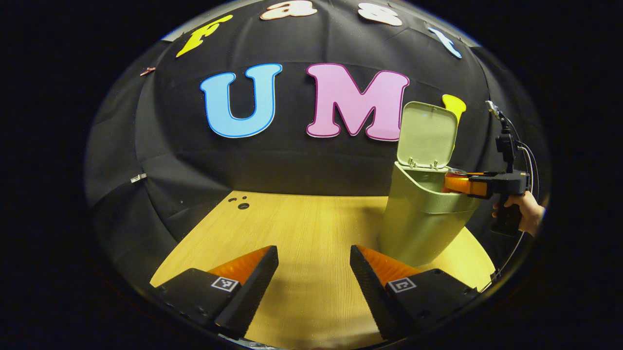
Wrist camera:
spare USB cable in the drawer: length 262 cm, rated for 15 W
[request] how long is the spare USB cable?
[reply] The spare USB cable is 262 cm long.
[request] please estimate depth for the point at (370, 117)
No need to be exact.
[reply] ~46 centimetres.
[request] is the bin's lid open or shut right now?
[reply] open
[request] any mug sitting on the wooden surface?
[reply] no, no mug there
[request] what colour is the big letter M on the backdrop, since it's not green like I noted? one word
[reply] Pink
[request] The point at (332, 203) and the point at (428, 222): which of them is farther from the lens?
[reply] The point at (332, 203).
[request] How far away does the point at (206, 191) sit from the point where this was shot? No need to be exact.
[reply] ~68 centimetres.
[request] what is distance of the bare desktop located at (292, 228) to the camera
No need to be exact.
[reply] ~51 centimetres.
